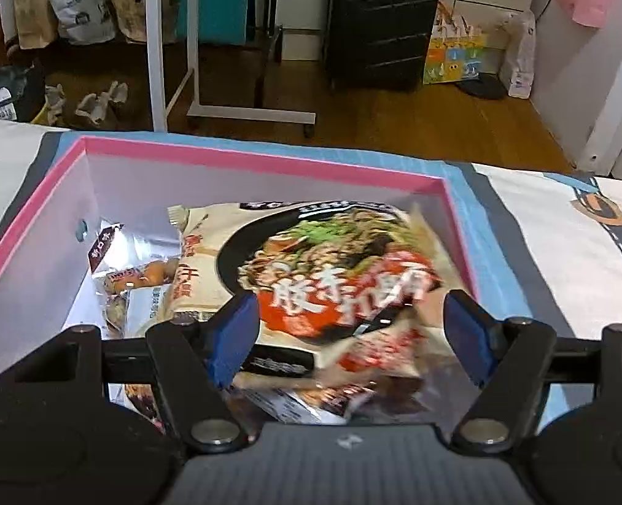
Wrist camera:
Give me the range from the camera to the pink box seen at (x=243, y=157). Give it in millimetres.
Depth: 323 millimetres.
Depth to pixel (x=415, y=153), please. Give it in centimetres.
I'd say 131.2 centimetres.
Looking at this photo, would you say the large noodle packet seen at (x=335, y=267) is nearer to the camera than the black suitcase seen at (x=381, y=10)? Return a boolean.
true
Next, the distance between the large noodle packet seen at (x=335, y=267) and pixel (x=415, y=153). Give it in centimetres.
Somewhere around 115.5 centimetres.
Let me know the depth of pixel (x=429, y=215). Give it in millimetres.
Maybe 330 millimetres.
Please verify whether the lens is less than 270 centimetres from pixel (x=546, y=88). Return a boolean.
true
